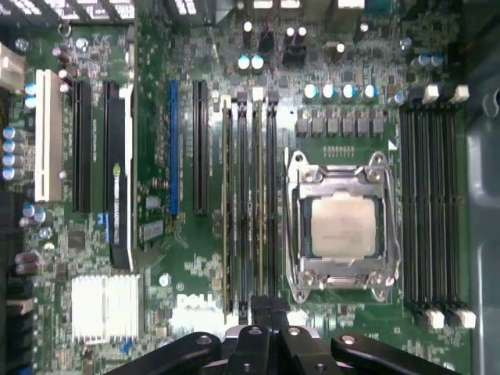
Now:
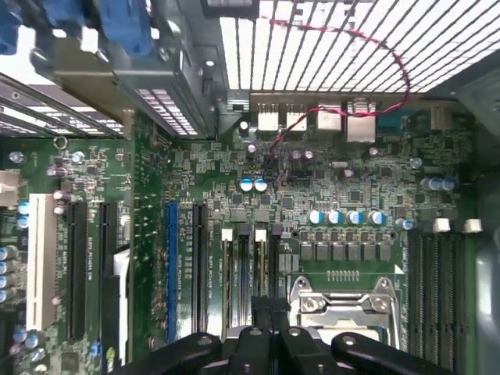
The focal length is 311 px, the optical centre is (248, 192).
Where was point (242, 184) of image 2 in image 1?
[240, 62]
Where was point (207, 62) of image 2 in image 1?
out of view
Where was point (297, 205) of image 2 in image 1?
[292, 86]
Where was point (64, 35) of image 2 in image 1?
out of view
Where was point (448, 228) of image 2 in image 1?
[437, 94]
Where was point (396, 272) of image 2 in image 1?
[390, 148]
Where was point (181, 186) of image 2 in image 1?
[181, 69]
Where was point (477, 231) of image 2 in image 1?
[465, 98]
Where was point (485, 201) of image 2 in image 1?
[473, 75]
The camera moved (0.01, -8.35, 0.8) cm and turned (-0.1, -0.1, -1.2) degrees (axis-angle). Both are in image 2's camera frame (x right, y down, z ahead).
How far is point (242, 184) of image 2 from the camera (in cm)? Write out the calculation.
Match in image 1: (240, 62)
Lens distortion: small
Corrected for the turn = (240, 62) rotated by (0.1, 0.1, 1.2) degrees = (243, 61)
Parallax in y = 61 − 184 = -123 px
Pixels from centre = 61 − 192 = -131 px
Depth = (focal length × move down − pixels from centre × move ahead) ÷ parallax = (311 × (-8.35) − (-131) × 0.8) ÷ (-123) = (-2596.85 − (-104.8)) ÷ (-123) = -2492.05 ÷ (-123) = 20.3 cm
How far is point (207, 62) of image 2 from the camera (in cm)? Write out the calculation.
Match in image 1: out of view, so can't triangulate
Estimated depth ≈ 13.5 cm
